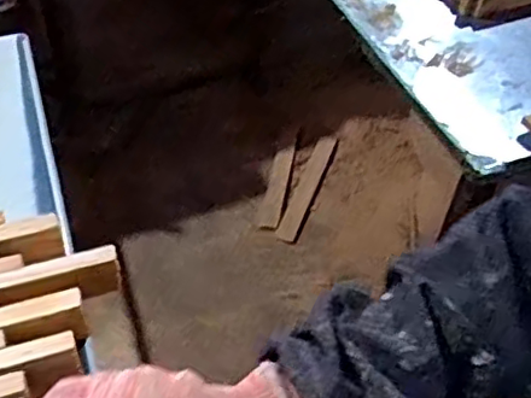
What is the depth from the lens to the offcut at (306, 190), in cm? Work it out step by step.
Edge pixels: (329, 136), (283, 242)
Physical size parallel to the image plane: about 31.7 cm
Size in pixels = sqrt((329 - 283)^2 + (242 - 136)^2) = 116 px
Focal length: about 700 px
Distance from the camera = focal length * physical size / size in pixels = 700 * 31.7 / 116 = 191.3 cm
